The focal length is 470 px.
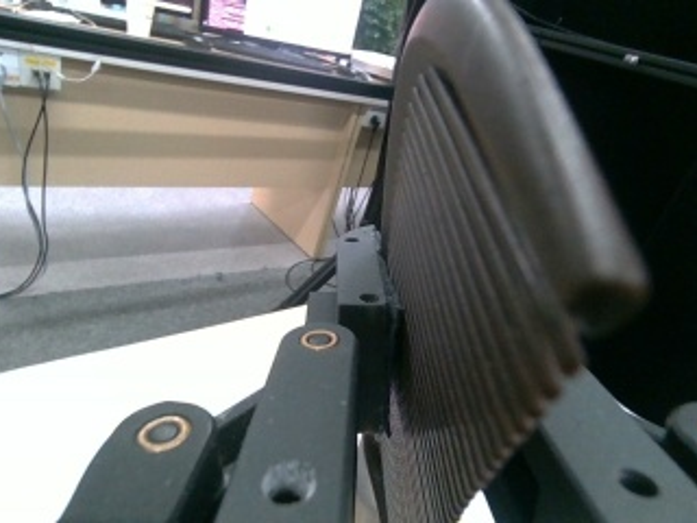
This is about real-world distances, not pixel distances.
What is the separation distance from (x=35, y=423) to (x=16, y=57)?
43.83 inches

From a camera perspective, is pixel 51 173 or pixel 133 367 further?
pixel 51 173

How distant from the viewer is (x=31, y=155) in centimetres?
119.9

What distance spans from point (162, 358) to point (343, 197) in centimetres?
161.7

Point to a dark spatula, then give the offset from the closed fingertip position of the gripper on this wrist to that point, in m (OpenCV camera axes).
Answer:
(491, 251), offset (0.008, -0.008, -0.054)

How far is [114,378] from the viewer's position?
0.366 m

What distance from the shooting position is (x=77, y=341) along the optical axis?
4.159ft

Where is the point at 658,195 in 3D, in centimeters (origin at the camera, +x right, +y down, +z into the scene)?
(67.9, -14.5, 103.4)

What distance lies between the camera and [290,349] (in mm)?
74

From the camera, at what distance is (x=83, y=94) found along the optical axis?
1204 millimetres

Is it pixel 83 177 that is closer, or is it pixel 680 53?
pixel 680 53

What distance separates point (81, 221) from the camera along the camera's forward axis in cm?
177.8

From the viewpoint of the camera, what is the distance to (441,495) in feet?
0.245

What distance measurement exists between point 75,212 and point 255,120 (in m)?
0.851

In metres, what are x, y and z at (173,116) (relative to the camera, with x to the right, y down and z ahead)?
(-0.518, -0.428, 1.380)

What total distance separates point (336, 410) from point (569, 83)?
1269mm

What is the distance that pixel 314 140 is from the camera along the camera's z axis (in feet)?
5.701

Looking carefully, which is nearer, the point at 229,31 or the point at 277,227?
the point at 229,31
